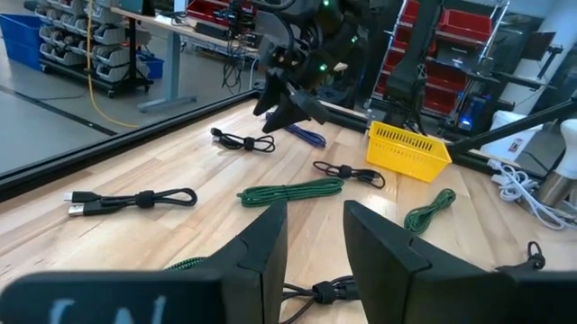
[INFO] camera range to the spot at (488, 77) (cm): 356.0
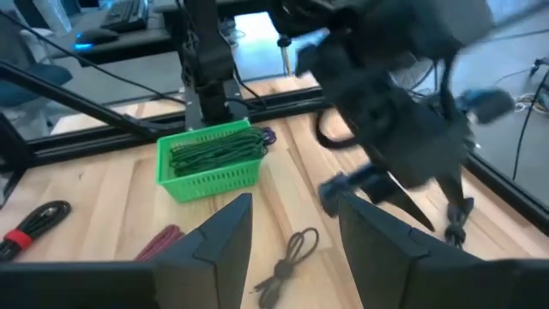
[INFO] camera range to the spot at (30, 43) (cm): 247.4
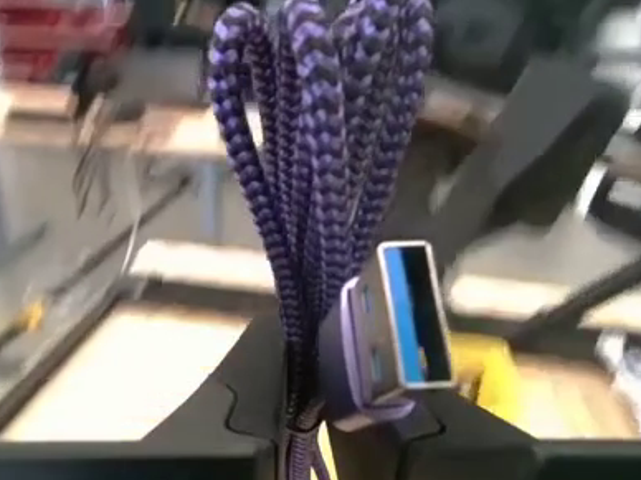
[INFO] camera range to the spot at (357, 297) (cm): 7.0
